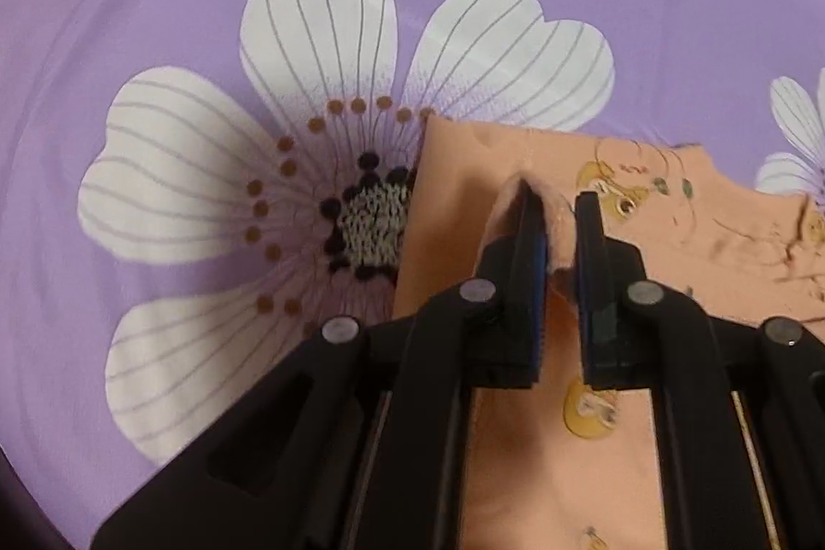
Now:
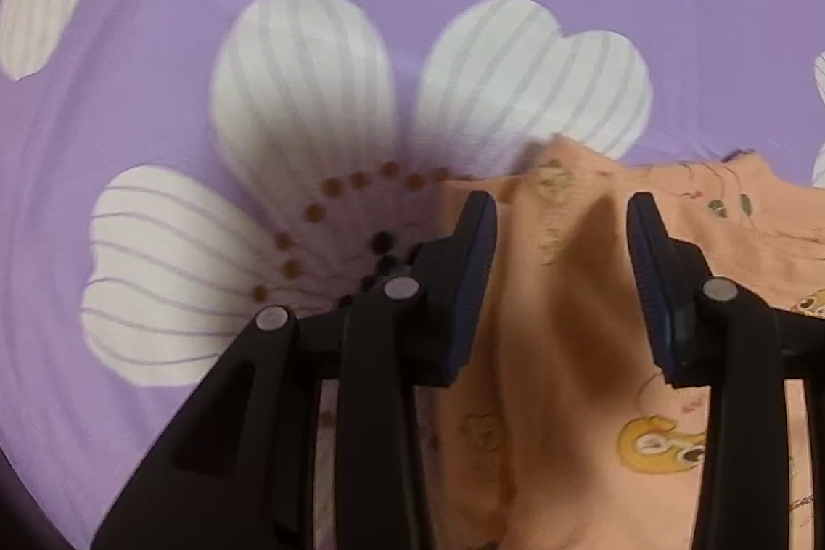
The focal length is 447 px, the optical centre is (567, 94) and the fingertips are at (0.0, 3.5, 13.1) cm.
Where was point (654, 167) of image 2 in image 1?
[606, 138]
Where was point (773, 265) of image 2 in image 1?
[707, 249]
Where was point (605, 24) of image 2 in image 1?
[582, 16]
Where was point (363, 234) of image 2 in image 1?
[355, 150]
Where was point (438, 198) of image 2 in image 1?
[422, 132]
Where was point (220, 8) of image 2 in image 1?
out of view
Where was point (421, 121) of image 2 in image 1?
[417, 68]
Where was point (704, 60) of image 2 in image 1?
[665, 62]
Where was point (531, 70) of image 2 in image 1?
[514, 43]
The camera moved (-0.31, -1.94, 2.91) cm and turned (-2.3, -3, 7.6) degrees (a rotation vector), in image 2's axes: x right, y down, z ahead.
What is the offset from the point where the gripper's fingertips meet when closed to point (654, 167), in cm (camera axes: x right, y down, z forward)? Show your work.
In image 1: (606, 138)
Lens distortion: small
Corrected for the turn = (606, 138) rotated by (2.3, 3, -7.6) degrees = (634, 113)
Shift in y = 113 - 167 = -54 px
Pixels from centre = 113 - 94 = 19 px
Depth = (focal length × move down - pixels from centre × move ahead) / shift = (447 × (-1.94) - 19 × 2.91) / (-54) = (-867.18 - 55.29) / (-54) = -922.47 / (-54) = 17.1 cm
Right of the camera = (x - centre x) × depth / focal length = (654 - 567) × 17.1 / 447 = 3.3 cm
Down from the camera = (y - centre y) × depth / focal length = (167 - 94) × 17.1 / 447 = 2.8 cm
Offset = (right, down, depth) - fingertips = (3.3, 2.8, 17.1) - (0.0, 3.5, 13.1) = (3.3, -0.7, 4.0) cm
If I closed now, would that point be between the fingertips? no
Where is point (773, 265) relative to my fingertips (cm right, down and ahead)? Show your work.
In image 1: (707, 249)
Lens distortion: too large to triangulate
Depth ≈ 17.6 cm
Right of the camera ≈ 9.3 cm
Down from the camera ≈ 7.7 cm
Offset = (right, down, depth) - fingertips = (9.3, 7.7, 17.6) - (0.0, 3.5, 13.1) = (9.3, 4.2, 4.5) cm
If I closed now, would that point be between the fingertips? no
